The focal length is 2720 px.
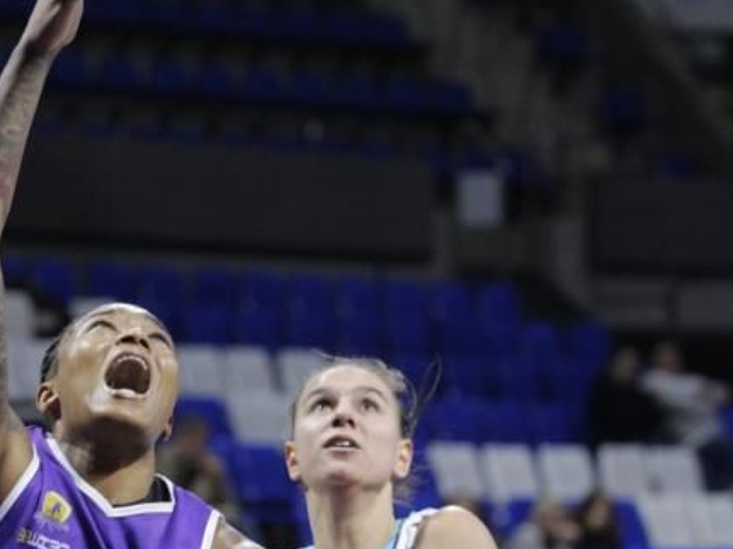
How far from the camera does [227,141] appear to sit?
20.7 m

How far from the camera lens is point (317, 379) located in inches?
200

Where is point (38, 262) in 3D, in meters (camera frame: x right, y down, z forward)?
(-2.16, -0.08, 17.84)

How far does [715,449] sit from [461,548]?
14128 millimetres

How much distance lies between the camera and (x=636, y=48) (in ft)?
81.2

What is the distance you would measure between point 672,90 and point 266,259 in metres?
5.10

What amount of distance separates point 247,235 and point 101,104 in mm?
1766

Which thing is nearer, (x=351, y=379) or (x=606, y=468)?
(x=351, y=379)

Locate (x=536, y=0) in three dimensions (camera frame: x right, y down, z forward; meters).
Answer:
(1.52, -2.46, 24.63)

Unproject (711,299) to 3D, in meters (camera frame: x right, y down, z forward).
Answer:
(2.83, 0.21, 22.52)

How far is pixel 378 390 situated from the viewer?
506cm

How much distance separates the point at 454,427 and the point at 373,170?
390 cm

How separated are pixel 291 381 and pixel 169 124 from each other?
16.2 feet

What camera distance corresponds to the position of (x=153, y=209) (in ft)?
65.3

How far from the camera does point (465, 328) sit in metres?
19.3

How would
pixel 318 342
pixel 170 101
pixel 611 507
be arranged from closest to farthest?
pixel 611 507, pixel 318 342, pixel 170 101

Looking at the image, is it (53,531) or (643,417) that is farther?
(643,417)

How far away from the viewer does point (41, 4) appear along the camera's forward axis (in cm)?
416

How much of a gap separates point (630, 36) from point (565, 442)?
23.7ft

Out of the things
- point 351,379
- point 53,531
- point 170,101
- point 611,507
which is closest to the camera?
point 53,531

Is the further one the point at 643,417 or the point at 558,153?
the point at 558,153

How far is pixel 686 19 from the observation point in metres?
25.3

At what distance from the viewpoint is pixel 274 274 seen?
19848 mm
